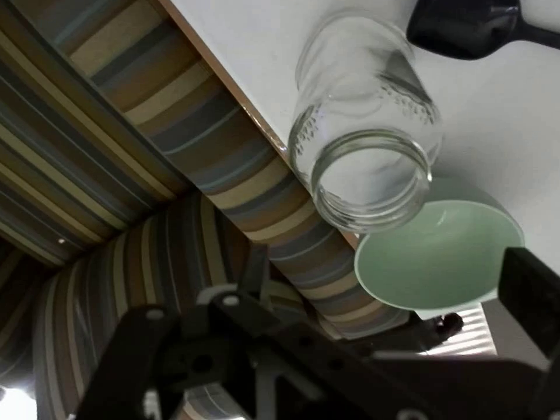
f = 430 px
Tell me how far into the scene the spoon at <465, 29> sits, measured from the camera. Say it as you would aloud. thirty centimetres
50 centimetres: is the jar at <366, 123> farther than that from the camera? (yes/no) no
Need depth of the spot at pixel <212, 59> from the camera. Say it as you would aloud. thirty-seven centimetres
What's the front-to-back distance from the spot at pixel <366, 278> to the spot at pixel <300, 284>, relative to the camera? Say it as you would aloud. twenty-one centimetres
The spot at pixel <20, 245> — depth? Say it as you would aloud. ninety-five centimetres
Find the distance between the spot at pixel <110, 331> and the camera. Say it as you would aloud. seventy-four centimetres
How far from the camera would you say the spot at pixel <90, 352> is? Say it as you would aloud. seventy-five centimetres
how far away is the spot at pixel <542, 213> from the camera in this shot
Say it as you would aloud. forty-four centimetres
